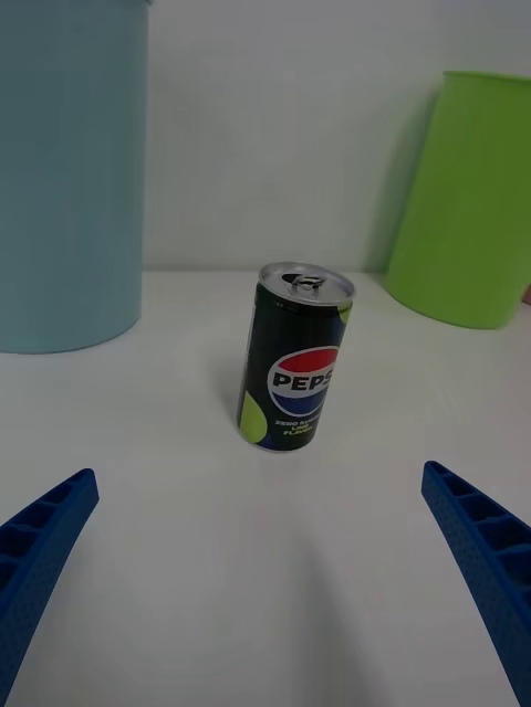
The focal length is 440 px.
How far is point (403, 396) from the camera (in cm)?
33.9
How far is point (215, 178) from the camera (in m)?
0.45
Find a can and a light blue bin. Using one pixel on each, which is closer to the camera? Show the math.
Can: pixel (298, 327), depth ≈ 21.7 cm
Light blue bin: pixel (72, 96), depth ≈ 24.1 cm
Depths: 21.7 < 24.1
Closer to the camera: can
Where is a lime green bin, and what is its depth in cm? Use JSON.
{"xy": [465, 232], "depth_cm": 42.2}
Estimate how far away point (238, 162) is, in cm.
44.3
